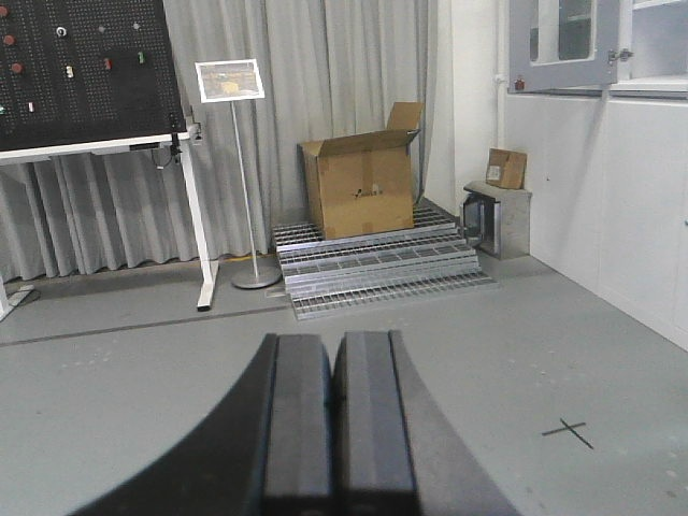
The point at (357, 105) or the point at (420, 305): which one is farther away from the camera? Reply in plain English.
The point at (357, 105), it's more distant.
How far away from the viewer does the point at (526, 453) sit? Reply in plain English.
1.46m.
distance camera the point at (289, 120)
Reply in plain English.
It's roughly 3.15m from the lens.
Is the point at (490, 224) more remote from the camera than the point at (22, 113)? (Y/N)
Y
